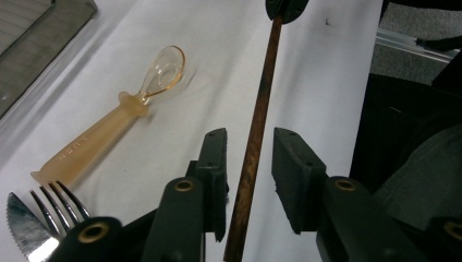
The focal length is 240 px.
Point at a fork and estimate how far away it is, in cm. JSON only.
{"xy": [55, 231], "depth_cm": 14.2}
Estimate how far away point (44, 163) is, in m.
0.162
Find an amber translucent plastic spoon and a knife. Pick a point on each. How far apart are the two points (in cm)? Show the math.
Amber translucent plastic spoon: pixel (75, 157), depth ≈ 15.5 cm
Knife: pixel (37, 243), depth ≈ 13.8 cm
Gap in the image plane ≈ 5.0 cm
Depth gap = 15.5 - 13.8 = 1.7 cm
Straight-line distance = √(gap in the image plane² + depth gap²) = √(5.0² + 1.7²) = 5.3 cm
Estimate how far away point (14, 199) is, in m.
0.146
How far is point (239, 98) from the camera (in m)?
0.186
